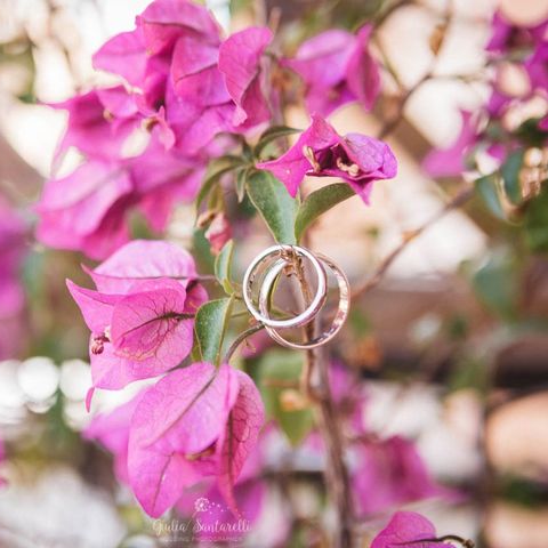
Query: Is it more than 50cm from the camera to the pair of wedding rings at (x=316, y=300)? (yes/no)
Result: No.
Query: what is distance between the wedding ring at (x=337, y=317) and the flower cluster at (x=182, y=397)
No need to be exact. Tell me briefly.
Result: Best guess: 4cm.
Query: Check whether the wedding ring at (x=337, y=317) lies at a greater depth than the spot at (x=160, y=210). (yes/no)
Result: No.
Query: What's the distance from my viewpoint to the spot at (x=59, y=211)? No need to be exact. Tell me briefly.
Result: 34cm, roughly.
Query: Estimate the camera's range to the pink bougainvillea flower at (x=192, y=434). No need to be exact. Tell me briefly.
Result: 25cm from the camera.
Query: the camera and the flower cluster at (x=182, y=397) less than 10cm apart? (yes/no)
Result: No.
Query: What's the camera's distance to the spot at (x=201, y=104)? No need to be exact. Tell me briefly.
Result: 28cm from the camera.
